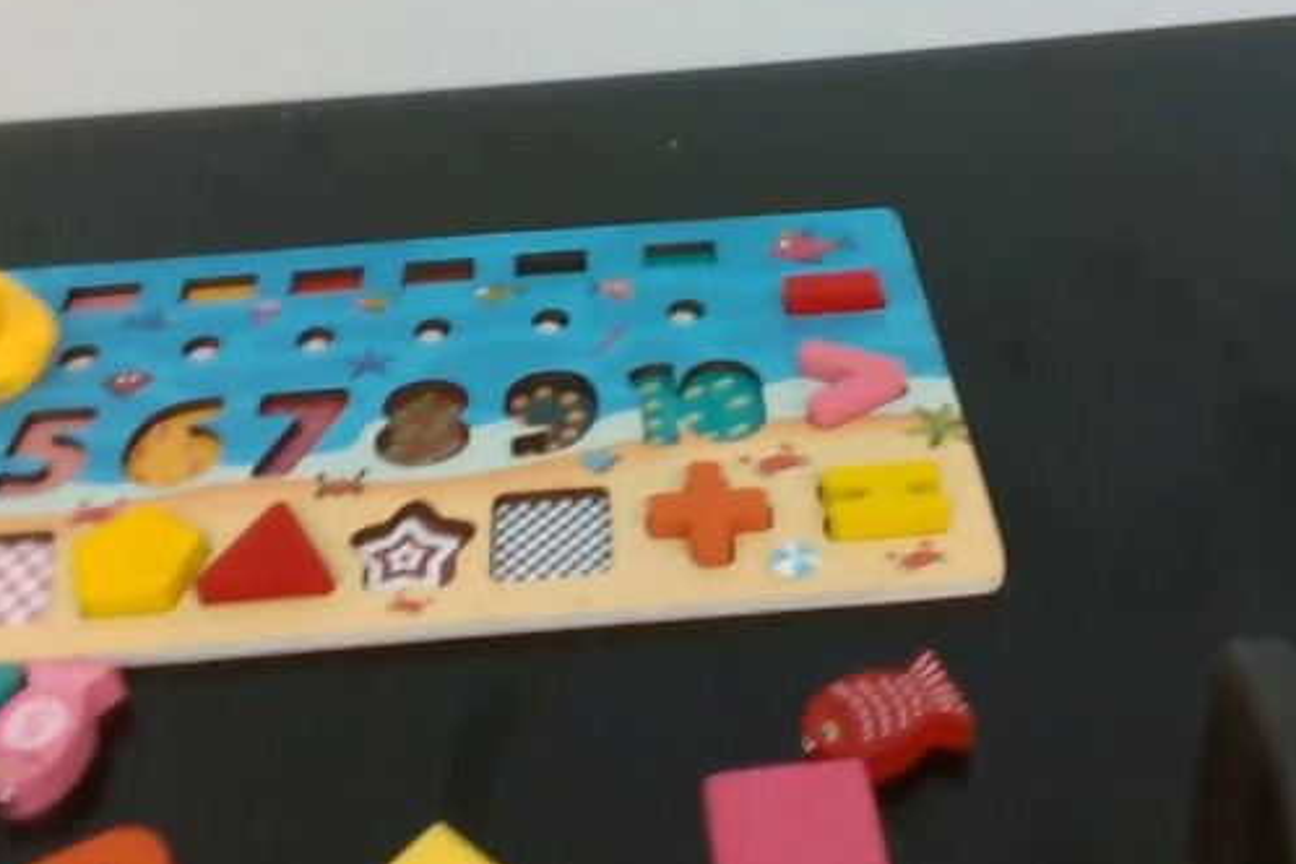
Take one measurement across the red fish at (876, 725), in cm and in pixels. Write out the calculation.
Real span ≈ 4.1 cm
Edge pixels: (808, 751), (962, 694)
Span in pixels = √((962 − 808)² + (751 − 694)²) = 164 px
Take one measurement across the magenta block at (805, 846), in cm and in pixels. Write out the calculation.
Real span ≈ 3.7 cm
Edge pixels: (710, 858), (883, 838)
Span in pixels = √((883 − 710)² + (858 − 838)²) = 174 px
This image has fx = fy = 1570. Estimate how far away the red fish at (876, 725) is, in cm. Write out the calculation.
Distance from the camera = focal length × real span ÷ span in pixels = 1570 × 4.1 ÷ 164 = 39.2 cm
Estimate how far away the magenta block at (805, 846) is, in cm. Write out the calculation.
Distance from the camera = focal length × real span ÷ span in pixels = 1570 × 3.7 ÷ 174 = 33.4 cm
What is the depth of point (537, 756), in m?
0.402
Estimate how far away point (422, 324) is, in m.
0.542
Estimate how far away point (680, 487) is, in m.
0.476
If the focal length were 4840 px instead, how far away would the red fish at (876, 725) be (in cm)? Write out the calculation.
Distance from the camera = focal length × real span ÷ span in pixels = 4840 × 4.1 ÷ 164 = 121.0 cm
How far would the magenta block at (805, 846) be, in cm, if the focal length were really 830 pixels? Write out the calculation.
Distance from the camera = focal length × real span ÷ span in pixels = 830 × 3.7 ÷ 174 = 17.6 cm
